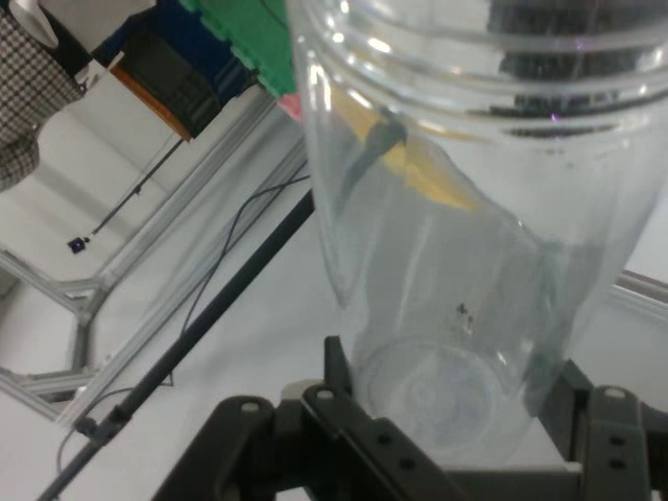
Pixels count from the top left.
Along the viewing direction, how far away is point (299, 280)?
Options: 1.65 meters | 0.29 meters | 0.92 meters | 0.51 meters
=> 1.65 meters
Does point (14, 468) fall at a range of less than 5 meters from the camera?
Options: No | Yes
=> Yes
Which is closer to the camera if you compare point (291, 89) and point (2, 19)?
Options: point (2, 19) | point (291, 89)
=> point (2, 19)
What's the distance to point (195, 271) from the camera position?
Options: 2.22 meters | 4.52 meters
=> 2.22 meters
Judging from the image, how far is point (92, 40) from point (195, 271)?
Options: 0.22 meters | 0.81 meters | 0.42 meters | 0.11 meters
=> 0.81 meters
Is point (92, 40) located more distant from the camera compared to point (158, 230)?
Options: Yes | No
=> No
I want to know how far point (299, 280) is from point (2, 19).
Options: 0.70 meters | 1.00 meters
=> 1.00 meters
